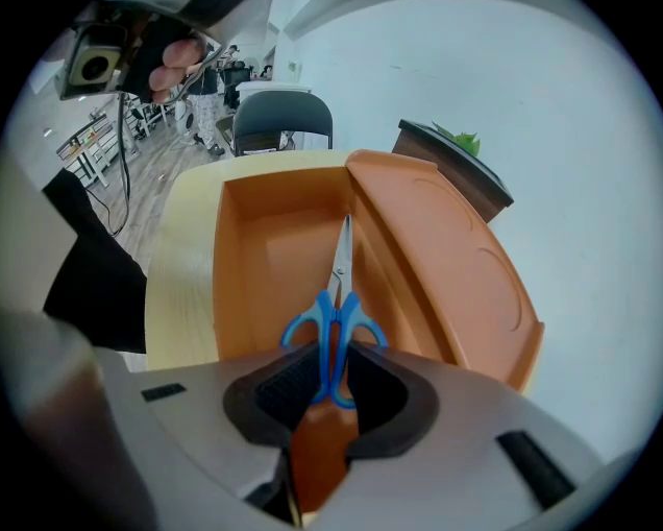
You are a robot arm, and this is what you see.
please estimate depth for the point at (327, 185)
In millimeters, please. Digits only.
158
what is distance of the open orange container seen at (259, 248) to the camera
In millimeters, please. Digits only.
153
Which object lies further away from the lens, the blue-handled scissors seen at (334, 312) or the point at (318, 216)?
point at (318, 216)
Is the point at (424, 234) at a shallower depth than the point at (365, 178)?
Yes
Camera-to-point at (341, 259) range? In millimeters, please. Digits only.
132
